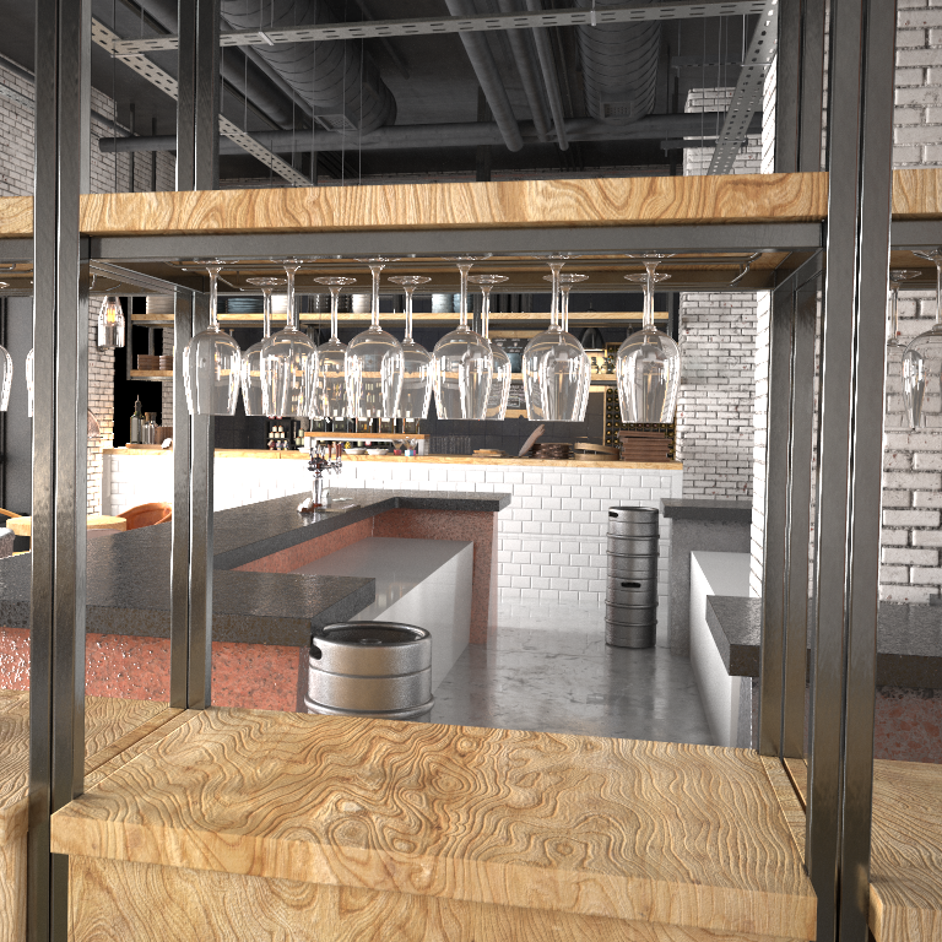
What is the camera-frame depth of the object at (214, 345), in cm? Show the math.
Edges: (213, 262), (212, 415)
Physical span across the line of sight ~ 26.3 cm
Span in the image = sqrt((213 - 212)**2 + (415 - 262)**2) = 153 px
Focal length ~ 1090 px
Distance from the camera = focal length * physical span / span in the image = 1090 * 26.3 / 153 = 187.4 cm
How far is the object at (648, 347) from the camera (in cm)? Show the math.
Edges: (647, 257), (647, 422)
Physical span across the line of sight ~ 25.9 cm
Span in the image = 422 - 257 = 165 px
Distance from the camera = focal length * physical span / span in the image = 1090 * 25.9 / 165 = 171.1 cm
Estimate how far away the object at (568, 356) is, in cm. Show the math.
Edges: (565, 273), (564, 420)
Physical span across the line of sight ~ 27.3 cm
Span in the image = sqrt((565 - 564)**2 + (420 - 273)**2) = 147 px
Distance from the camera = focal length * physical span / span in the image = 1090 * 27.3 / 147 = 202.4 cm
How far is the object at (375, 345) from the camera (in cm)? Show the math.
Edges: (381, 258), (371, 420)
Physical span across the line of sight ~ 26.9 cm
Span in the image = sqrt((381 - 371)**2 + (420 - 258)**2) = 162 px
Distance from the camera = focal length * physical span / span in the image = 1090 * 26.9 / 162 = 181.0 cm
